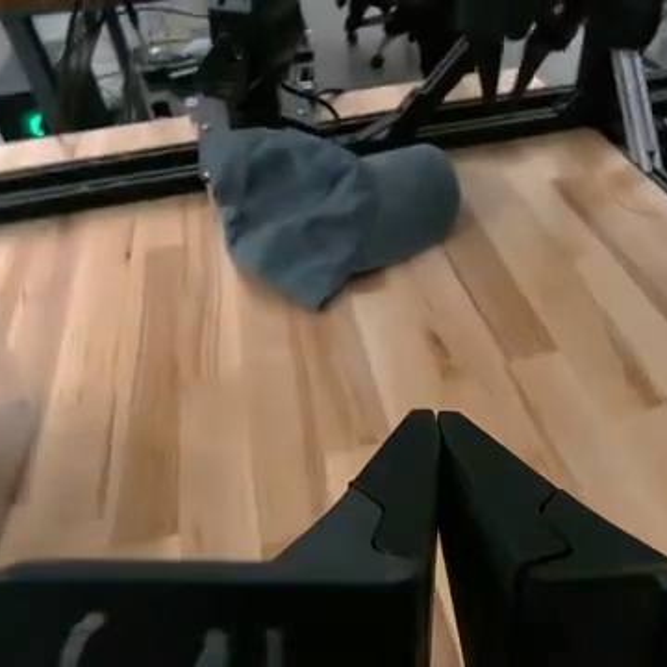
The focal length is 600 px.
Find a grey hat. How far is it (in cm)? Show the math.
Position in the image: (334, 213)
Endpoints: (221, 210), (445, 235)
Apparent span = √((445 - 221)² + (235 - 210)²) = 225 px
Actual span ≈ 19.6 cm
Depth = focal length · actual span / apparent span = 600 · 19.6 / 225 = 52.3 cm
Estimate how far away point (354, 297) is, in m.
0.486
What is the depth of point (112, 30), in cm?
274.1
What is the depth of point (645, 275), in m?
0.487
